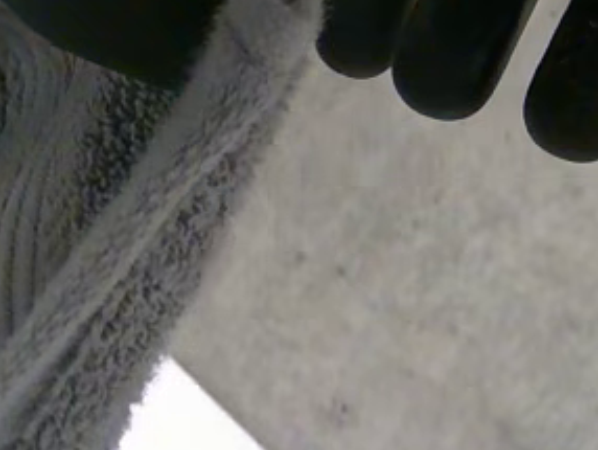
viewer distance to the spot at pixel 400,281 (cm): 71.1
the spot at pixel 527,155 depth (cm): 66.9
the spot at pixel 544,338 camera depth (cm): 67.1
Euclidean distance the spot at pixel 527,155 to the spot at pixel 383,97 (cm): 13.3
the spot at pixel 251,312 depth from viewpoint (cm): 76.0
the spot at pixel 444,185 distance from lens (cm): 69.5
